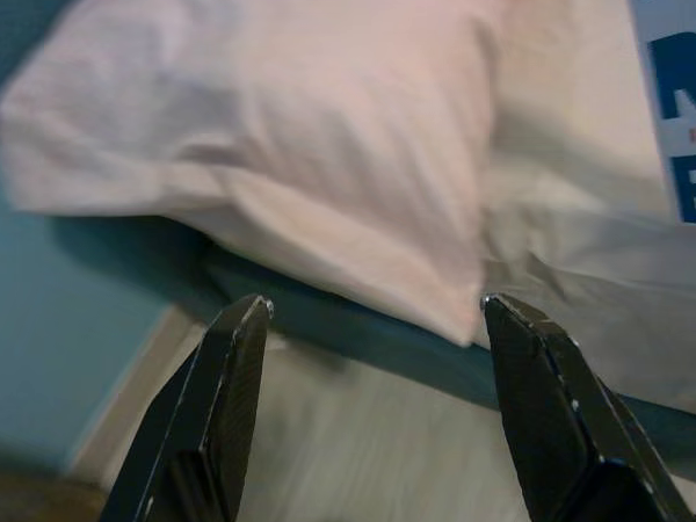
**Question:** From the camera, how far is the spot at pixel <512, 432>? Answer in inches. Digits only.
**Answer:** 3.7

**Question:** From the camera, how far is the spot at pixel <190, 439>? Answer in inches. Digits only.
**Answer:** 2.7

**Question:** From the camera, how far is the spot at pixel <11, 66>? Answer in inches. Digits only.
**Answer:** 15.5

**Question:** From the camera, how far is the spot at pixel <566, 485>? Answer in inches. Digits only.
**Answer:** 2.8

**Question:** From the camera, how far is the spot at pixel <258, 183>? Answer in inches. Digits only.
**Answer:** 12.5

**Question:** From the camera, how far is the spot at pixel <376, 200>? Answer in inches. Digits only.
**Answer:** 11.5

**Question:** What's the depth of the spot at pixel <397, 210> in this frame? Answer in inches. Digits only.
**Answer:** 11.4

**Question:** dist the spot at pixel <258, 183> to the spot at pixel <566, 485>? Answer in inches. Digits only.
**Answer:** 10.9

